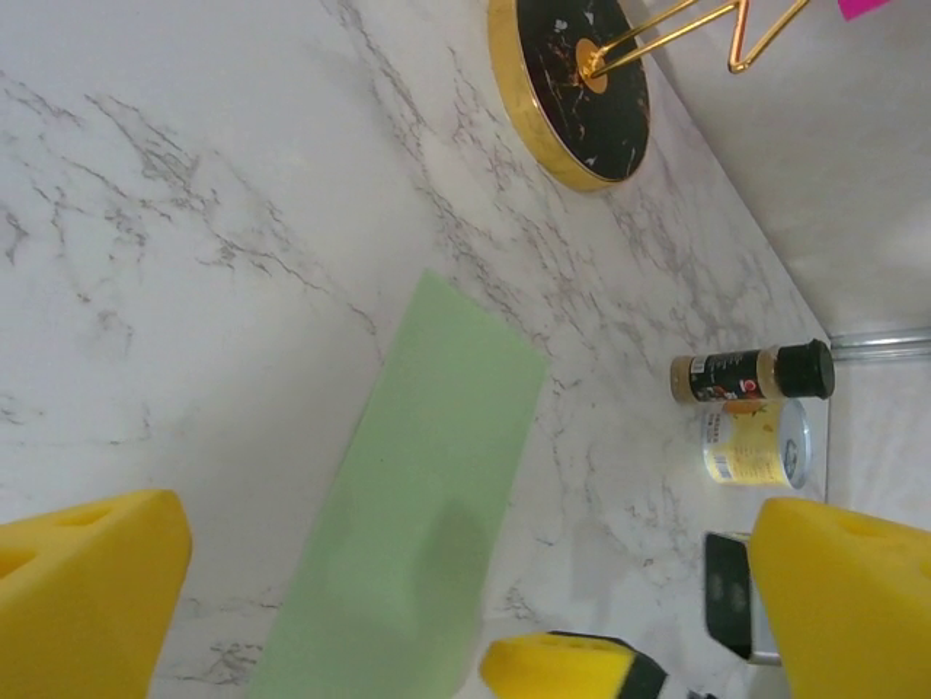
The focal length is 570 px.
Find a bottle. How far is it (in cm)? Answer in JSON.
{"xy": [800, 370], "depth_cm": 38.4}
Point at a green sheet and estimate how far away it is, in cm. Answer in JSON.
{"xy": [376, 622], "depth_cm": 24.3}
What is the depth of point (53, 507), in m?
0.17
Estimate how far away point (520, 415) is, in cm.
32.0
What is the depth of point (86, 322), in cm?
18.0
